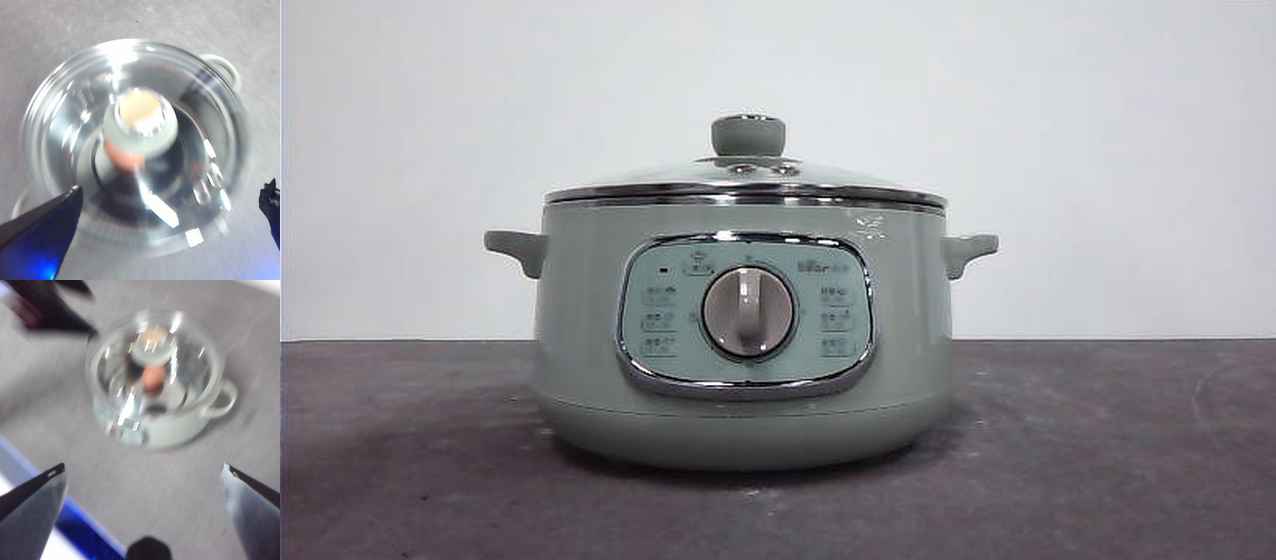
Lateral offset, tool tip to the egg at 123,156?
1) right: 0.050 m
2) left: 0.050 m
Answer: 2)
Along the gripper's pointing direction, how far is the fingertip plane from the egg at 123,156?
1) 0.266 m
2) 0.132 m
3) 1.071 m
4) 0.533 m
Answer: 2)
